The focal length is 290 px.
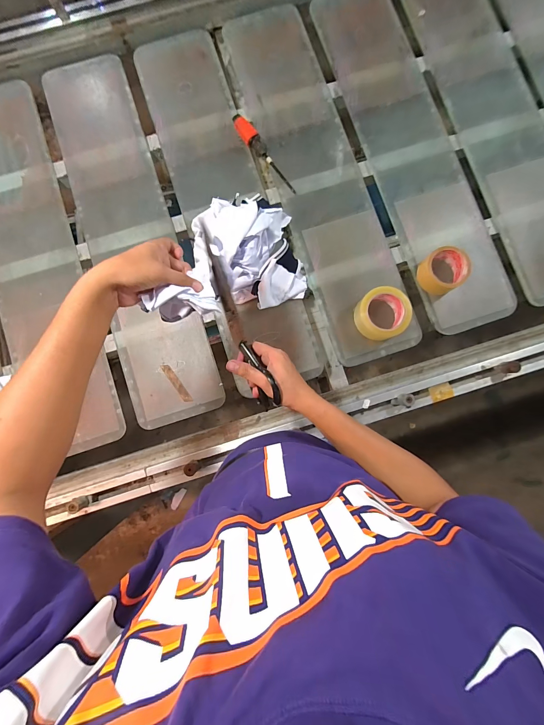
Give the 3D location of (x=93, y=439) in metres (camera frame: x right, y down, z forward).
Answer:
(-0.387, 0.166, 0.635)

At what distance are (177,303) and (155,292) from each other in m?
0.032

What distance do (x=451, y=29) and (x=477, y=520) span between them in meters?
1.028

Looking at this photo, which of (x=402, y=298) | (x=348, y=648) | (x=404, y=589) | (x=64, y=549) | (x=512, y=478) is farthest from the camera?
(x=512, y=478)

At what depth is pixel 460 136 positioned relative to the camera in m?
0.673

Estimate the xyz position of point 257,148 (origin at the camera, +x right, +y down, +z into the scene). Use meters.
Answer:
(-0.033, -0.477, 0.654)

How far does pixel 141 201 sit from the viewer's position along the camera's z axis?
2.182 ft

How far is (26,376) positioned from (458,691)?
403 mm

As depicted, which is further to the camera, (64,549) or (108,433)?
(64,549)

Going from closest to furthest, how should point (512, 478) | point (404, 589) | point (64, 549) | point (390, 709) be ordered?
1. point (390, 709)
2. point (404, 589)
3. point (64, 549)
4. point (512, 478)

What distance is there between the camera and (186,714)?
0.153 meters

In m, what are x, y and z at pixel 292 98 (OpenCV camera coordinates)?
(0.049, -0.618, 0.685)

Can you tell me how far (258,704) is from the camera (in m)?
0.155

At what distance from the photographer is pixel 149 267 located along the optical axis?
0.361 meters

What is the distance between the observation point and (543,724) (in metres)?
0.138

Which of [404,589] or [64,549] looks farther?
[64,549]

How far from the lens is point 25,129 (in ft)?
2.183

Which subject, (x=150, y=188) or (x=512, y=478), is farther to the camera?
(x=512, y=478)

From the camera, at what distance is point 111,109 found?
0.681 meters

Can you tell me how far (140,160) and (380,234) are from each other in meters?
0.572

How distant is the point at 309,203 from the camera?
66.4 centimetres

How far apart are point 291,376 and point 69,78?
0.888 metres

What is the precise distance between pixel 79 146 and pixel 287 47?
53.6cm
